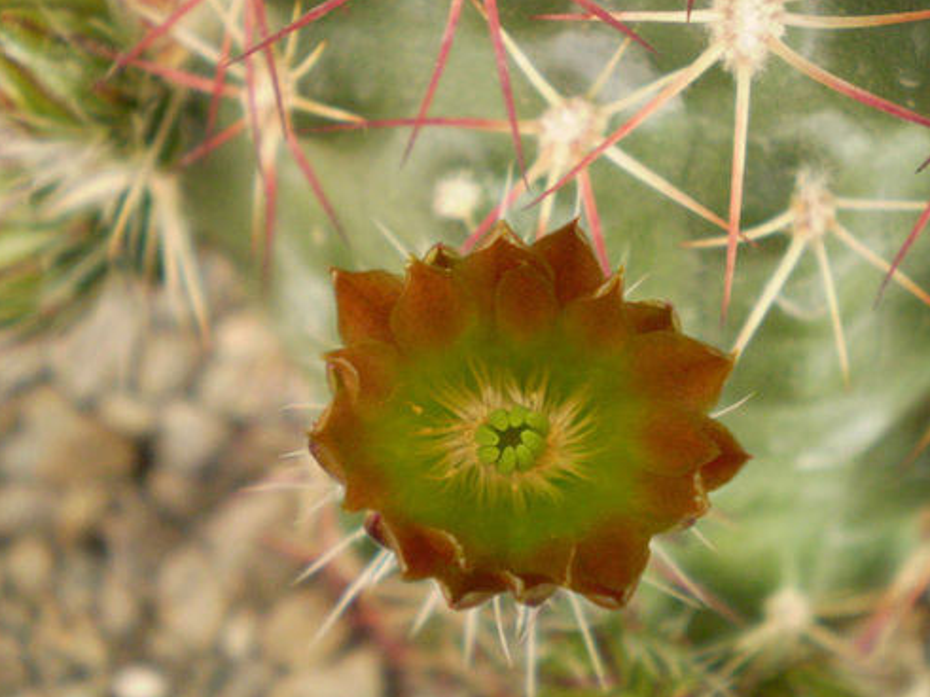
Give the depth of the flower center at (512, 438) relative to the camera. Give it in cm.
That's 11.4 centimeters.
how far the brown flower petal at (679, 368) from the flower center at (512, 438)
Give it in cm.
Approximately 1.1 centimeters.
From this vantage point, how far off is the brown flower petal at (679, 368), in cm?
Roughly 11.2 centimeters from the viewpoint.
ok so the cactus flower at (519, 419) and point (184, 25), which one is further away from the camera in this shot
Point (184, 25) sits farther back.
For this image, determine the depth of point (622, 137). Give it in cm.
I'd say 12.9 centimeters.
How much distance separates the camera from point (419, 436), in cm?
Somewhere near 11.3 centimeters.
Estimate, in the real 3D scene, the distance from point (622, 137) to point (184, 25). Give it in cm.
I'd say 4.2 centimeters.
